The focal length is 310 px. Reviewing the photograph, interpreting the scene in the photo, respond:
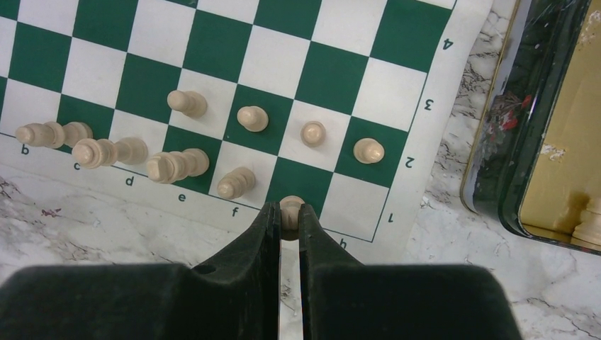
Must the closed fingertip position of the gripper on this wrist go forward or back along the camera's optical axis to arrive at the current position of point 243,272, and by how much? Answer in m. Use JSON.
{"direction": "back", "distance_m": 0.081}

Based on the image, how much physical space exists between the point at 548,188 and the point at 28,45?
34.2 centimetres

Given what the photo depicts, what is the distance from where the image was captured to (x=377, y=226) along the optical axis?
0.199 m

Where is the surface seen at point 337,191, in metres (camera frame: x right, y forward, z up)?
(0.023, 0.197, -0.013)

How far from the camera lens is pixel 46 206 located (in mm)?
210

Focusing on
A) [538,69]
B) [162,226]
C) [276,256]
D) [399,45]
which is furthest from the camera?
[162,226]

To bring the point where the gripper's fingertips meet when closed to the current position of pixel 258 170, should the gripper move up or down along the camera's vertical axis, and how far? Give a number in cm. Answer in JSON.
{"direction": "up", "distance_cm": 2.0}

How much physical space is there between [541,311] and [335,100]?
0.194 metres

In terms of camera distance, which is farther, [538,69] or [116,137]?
[116,137]

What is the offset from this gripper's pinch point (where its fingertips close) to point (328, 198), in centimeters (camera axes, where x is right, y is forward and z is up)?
(2.2, 4.9, 0.1)

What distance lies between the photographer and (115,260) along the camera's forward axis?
0.696 ft

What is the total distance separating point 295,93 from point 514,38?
131mm

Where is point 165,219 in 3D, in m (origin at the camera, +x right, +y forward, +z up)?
(-0.092, 0.207, -0.032)

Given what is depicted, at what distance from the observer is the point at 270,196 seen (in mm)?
200

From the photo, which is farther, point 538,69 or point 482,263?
point 482,263

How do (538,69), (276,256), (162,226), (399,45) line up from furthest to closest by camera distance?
1. (162,226)
2. (399,45)
3. (538,69)
4. (276,256)

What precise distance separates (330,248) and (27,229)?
0.775 ft

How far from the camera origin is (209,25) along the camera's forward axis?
0.621 feet

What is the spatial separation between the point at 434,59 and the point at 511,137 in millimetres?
64

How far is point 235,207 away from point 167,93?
0.085 metres

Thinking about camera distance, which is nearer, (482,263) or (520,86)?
(520,86)

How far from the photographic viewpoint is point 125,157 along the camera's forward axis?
0.607 feet

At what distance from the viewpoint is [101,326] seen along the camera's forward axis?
0.030 m

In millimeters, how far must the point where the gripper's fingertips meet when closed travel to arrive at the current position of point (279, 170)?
53

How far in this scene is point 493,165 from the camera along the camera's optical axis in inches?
6.48

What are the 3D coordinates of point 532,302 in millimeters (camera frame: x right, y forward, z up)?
(152, 201, -87)

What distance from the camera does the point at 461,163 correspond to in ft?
0.633
